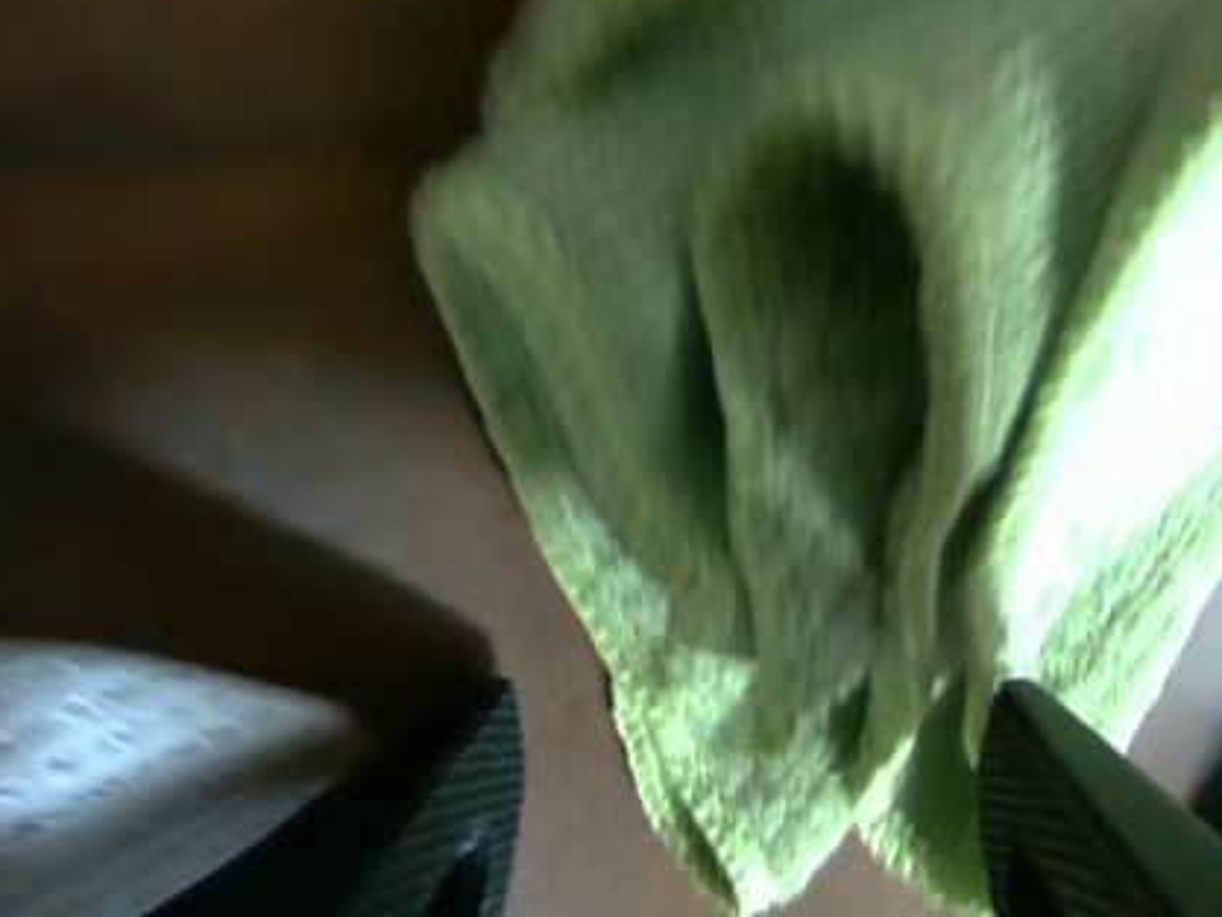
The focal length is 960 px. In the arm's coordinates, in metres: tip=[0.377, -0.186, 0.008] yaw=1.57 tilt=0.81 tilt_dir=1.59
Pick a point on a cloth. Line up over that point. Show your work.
Cloth: at (921, 215)
Spot straight below the gripper: (721, 719)
Offset right in the picture ≈ 0.006 m
Offset up in the picture ≈ 0.053 m
Picture right, in the arm's axes = (cos(yaw), sin(yaw)) = (cos(1.57), sin(1.57)) = (0.001, 1.000)
Picture up, in the arm's axes = (-sin(yaw), cos(yaw)) = (-1.000, 0.001)
Move = offset right × picture right + offset up × picture up = 0.006 × (0.001, 1.000) + 0.053 × (-1.000, 0.001) = (-0.053, 0.006) m
New position = tip + move = (0.377, -0.186) + (-0.053, 0.006) = (0.324, -0.180) m
Length of the move = √((-0.053)² + 0.006²) = 0.053 m
Lined up to begin with (within 0.02 m)? 0.053 ≥ 0.02, so no
